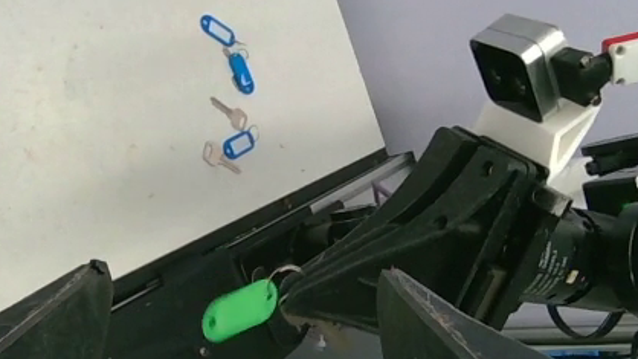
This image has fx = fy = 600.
Query: To focus on the small silver key near [238, 119] instead of the green tag near [249, 306], should a photographer set the lens nearer or farther?
Result: farther
Query: A robot reported the green tag near [249, 306] as the less distant object compared with the small silver key near [238, 119]. Was that report accurate?
Result: yes
